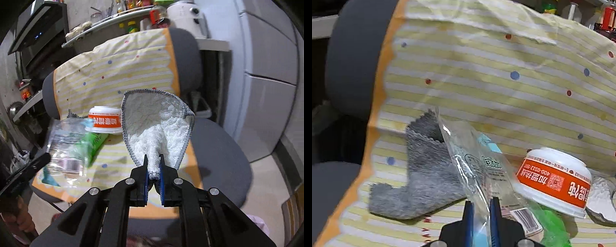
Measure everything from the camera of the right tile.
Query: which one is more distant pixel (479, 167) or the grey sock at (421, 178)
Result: grey sock at (421, 178)
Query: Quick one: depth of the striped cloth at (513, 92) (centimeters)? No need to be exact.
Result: 32
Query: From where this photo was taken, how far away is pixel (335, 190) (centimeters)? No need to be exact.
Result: 27
